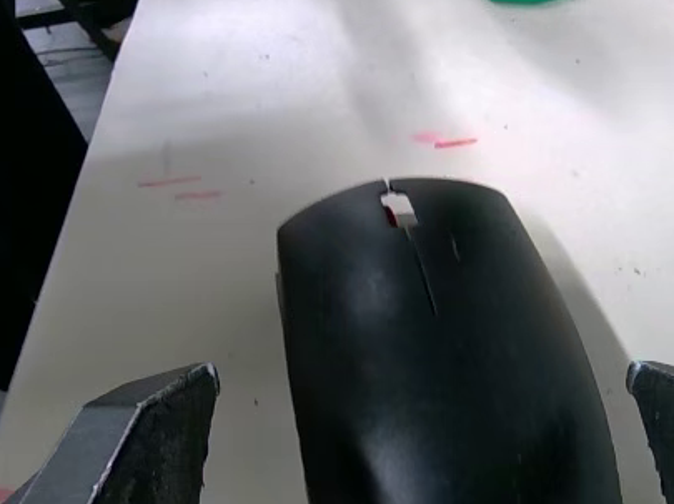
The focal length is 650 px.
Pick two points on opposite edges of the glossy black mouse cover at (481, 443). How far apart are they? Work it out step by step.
Actual span ≈ 5.6 cm
Edges: (307, 479), (604, 419)
Span in the image = sqrt((604 - 307)^2 + (479 - 419)^2) = 303 px
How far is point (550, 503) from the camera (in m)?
0.105
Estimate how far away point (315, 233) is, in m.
0.150
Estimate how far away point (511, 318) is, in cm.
12.7
